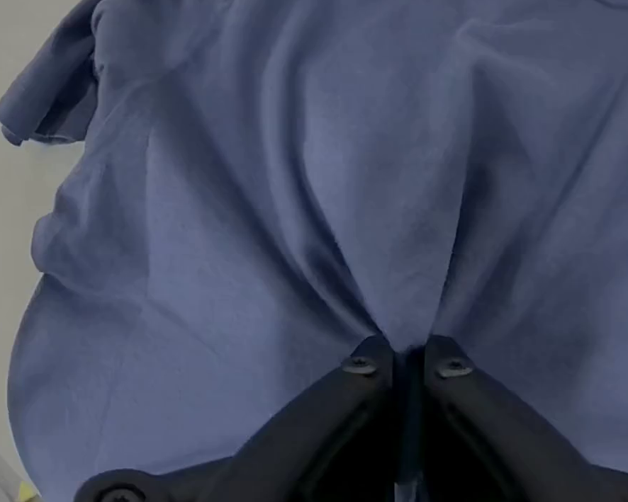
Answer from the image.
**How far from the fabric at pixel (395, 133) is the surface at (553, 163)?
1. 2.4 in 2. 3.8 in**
1

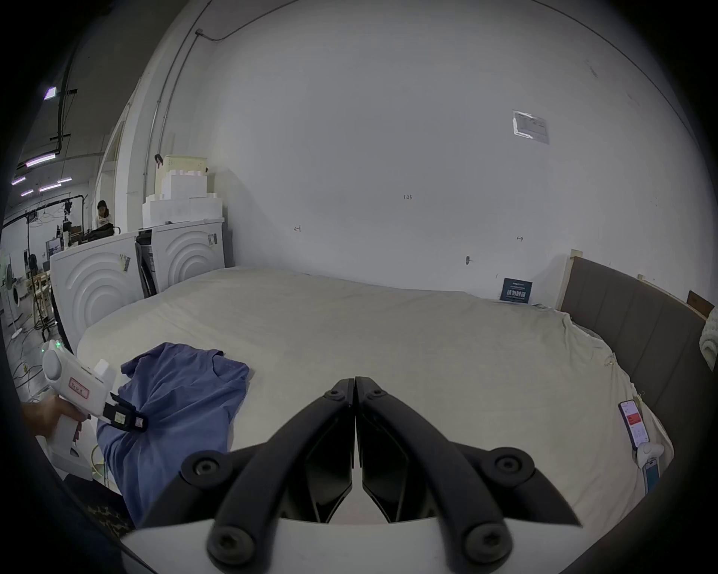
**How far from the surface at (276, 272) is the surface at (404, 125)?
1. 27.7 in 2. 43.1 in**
2

